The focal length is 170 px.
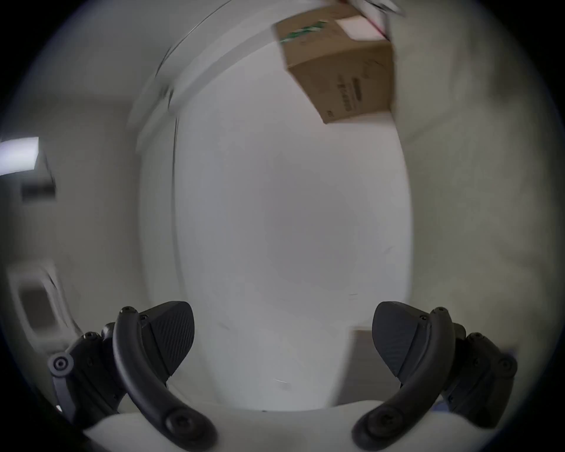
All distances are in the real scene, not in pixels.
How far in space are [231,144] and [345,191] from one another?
116.8 centimetres

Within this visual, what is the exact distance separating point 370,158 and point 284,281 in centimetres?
112.1

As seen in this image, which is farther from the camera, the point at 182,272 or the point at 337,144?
the point at 182,272

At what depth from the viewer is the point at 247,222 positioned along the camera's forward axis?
1.447 meters

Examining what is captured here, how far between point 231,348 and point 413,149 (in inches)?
103.42

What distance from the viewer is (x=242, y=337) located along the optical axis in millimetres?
1629

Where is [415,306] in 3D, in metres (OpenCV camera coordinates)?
(0.787, 0.476, 0.714)

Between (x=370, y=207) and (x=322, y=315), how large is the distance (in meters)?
0.885

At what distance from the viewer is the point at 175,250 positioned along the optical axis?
6.781 feet

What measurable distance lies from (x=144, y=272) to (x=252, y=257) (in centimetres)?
249.8

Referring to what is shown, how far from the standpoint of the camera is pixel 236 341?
5.537ft

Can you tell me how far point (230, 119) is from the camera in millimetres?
1455

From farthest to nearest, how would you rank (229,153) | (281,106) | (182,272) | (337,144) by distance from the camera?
(182,272) → (229,153) → (281,106) → (337,144)

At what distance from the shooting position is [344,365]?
107.9cm

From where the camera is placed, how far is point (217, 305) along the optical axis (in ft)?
5.831

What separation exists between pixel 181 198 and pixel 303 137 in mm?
1715

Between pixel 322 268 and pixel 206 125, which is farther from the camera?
pixel 206 125

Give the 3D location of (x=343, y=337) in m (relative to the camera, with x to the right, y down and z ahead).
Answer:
(0.490, 0.889, 1.093)

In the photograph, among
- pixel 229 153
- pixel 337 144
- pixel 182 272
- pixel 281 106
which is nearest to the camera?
pixel 337 144

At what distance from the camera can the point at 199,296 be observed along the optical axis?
1.948 meters

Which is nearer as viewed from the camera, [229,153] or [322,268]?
[322,268]

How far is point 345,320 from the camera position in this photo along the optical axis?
42.91 inches

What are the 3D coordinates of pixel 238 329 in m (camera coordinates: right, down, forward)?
(-0.509, 1.176, 1.643)
